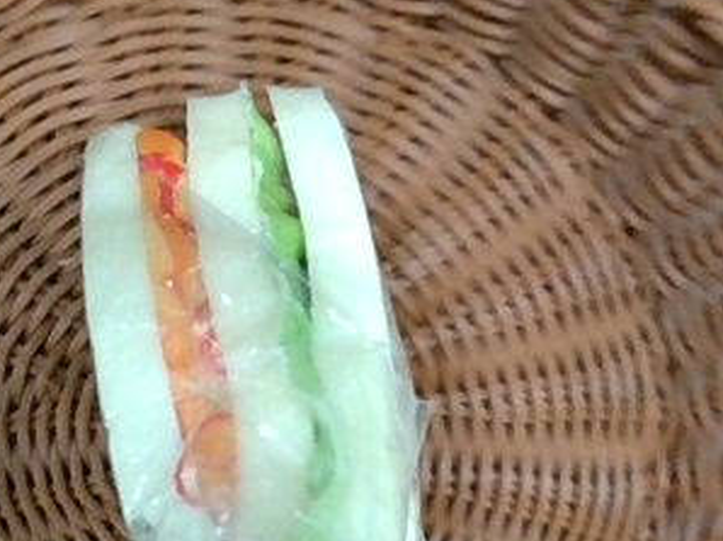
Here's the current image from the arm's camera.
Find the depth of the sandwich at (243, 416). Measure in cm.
14.1
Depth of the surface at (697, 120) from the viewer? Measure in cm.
19.7
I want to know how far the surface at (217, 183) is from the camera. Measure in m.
0.168
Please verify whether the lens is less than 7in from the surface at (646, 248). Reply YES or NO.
NO.
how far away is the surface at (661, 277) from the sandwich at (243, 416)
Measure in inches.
4.8
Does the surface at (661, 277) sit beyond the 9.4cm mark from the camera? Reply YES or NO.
YES.
